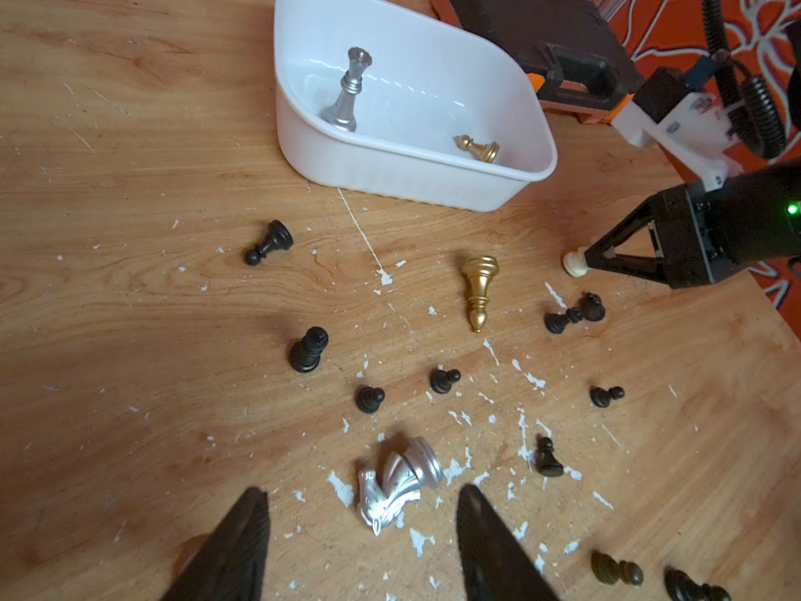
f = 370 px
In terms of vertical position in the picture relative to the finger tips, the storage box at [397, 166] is further up.
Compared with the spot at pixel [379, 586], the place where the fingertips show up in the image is higher.
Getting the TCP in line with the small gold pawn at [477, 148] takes 119 mm right and 39 mm up.
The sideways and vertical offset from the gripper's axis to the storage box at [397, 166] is 28 mm right and 41 mm up.
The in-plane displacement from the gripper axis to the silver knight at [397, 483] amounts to 21 mm right and 98 mm down.
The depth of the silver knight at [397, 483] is 211 mm.
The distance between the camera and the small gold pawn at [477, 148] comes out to 377 mm.
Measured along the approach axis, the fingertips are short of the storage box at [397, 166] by 225 mm.
